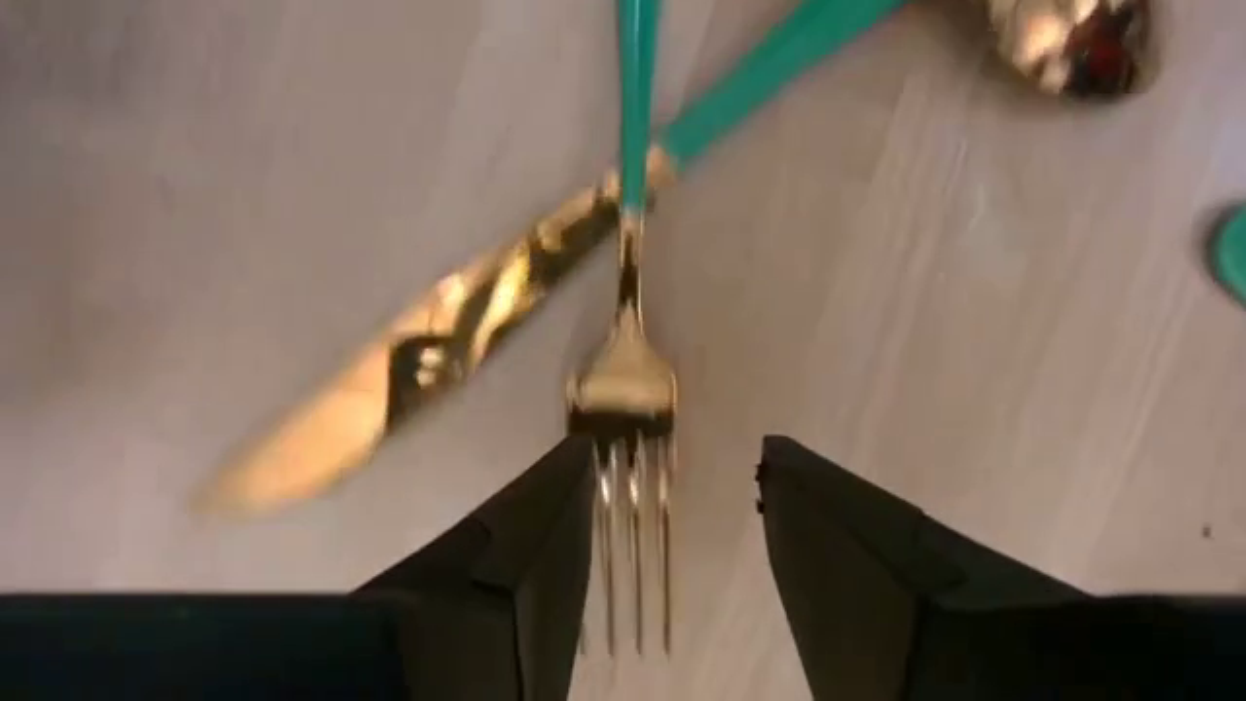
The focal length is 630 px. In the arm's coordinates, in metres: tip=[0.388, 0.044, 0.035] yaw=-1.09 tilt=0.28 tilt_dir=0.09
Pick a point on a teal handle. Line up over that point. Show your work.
Teal handle: at (729, 104)
Spot straight below the gripper: (653, 421)
Gap right in the picture ≈ 0.016 m
Gap up in the picture ≈ 0.071 m
Picture right, in the arm's axes = (cos(yaw), sin(yaw)) = (cos(-1.09), sin(-1.09)) = (0.462, -0.887)
Picture up, in the arm's axes = (-sin(yaw), cos(yaw)) = (0.887, 0.462)
Move = gap right · picture right + gap up · picture up = 0.016 · (0.462, -0.887) + 0.071 · (0.887, 0.462) = (0.070, 0.019) m
New position = tip + move = (0.388, 0.044) + (0.070, 0.019) = (0.458, 0.063) m
Length of the move = √(0.070² + 0.019²) = 0.073 m
Lined up before moving (within 0.02 m)? 0.073 ≥ 0.02, so no
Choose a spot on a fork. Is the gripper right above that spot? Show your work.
Fork: at (620, 396)
Spot straight below the gripper: (653, 421)
Gap right in the picture ≈ -0.007 m
Gap up in the picture ≈ 0.006 m
Picture right, in the arm's axes = (cos(yaw), sin(yaw)) = (cos(-1.09), sin(-1.09)) = (0.462, -0.887)
Picture up, in the arm's axes = (-sin(yaw), cos(yaw)) = (0.887, 0.462)
Move = gap right · picture right + gap up · picture up = -0.007 · (0.462, -0.887) + 0.006 · (0.887, 0.462) = (0.002, 0.009) m
New position = tip + move = (0.388, 0.044) + (0.002, 0.009) = (0.390, 0.053) m
Length of the move = √(0.002² + 0.009²) = 0.009 m
Lined up (within 0.02 m)? 0.009 < 0.02, so yes
